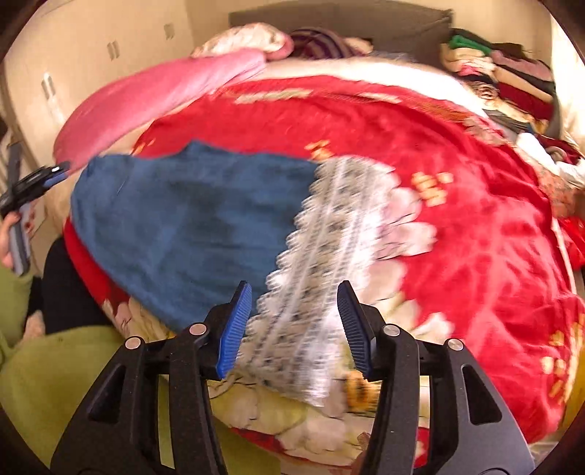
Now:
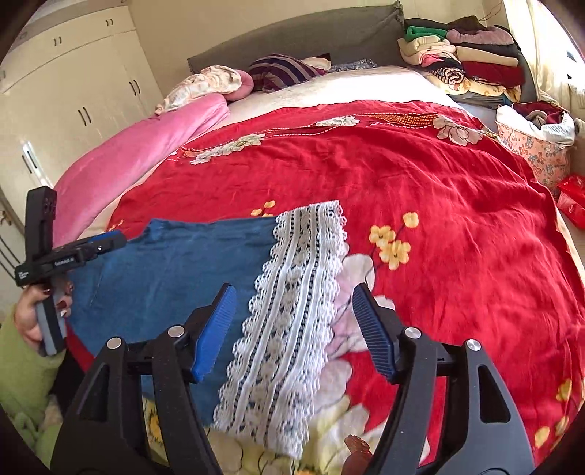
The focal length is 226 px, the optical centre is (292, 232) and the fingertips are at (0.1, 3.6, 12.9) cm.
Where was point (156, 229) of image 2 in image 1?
[193, 149]
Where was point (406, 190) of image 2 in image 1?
[441, 158]
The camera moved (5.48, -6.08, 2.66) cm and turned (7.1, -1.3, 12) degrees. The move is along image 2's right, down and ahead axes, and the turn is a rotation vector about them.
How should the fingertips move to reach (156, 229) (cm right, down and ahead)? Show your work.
Same point in image 1: (193, 149)
Lens distortion: too large to triangulate
Depth: about 29.6 cm
Right of the camera: about -20.5 cm
Down from the camera: about -0.5 cm
Offset = (right, down, depth) - fingertips = (-20.5, -0.5, 29.6) - (0.1, 3.6, 12.9) = (-20.6, -4.1, 16.7) cm
Would closing now pinch that exact spot? no
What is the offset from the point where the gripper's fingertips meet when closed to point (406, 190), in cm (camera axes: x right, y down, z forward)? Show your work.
Same point in image 1: (441, 158)
Lens distortion: too large to triangulate
Depth: about 21.8 cm
Right of the camera: about 12.3 cm
Down from the camera: about -4.5 cm
Offset = (right, down, depth) - fingertips = (12.3, -4.5, 21.8) - (0.1, 3.6, 12.9) = (12.2, -8.1, 8.9) cm
Would closing now pinch that exact spot? no
